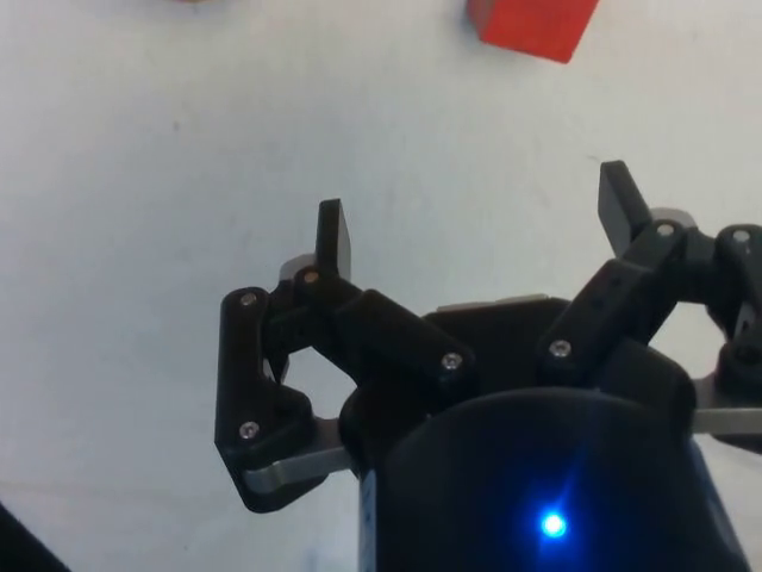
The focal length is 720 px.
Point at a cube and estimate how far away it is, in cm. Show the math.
Location: (531, 25)
Edge pixels: (475, 32), (584, 32)
Apparent span = 584 − 475 = 109 px
True span ≈ 5.2 cm
Distance from the camera = focal length × true span / apparent span = 720 × 5.2 / 109 = 34.3 cm
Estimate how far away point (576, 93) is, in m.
0.431
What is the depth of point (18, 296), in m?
0.499
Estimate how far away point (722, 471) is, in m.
0.711
